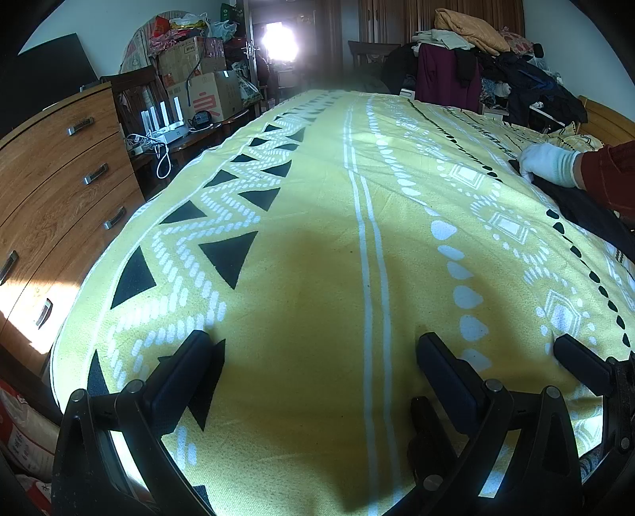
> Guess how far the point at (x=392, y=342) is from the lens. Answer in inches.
4.5 inches
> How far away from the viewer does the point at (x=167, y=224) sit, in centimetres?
17.8 centimetres
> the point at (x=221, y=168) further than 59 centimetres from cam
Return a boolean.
False
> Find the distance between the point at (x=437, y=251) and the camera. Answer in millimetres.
158 millimetres
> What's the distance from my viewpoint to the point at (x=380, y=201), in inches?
7.9 inches
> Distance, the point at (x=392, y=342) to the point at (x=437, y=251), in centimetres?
8.1 centimetres
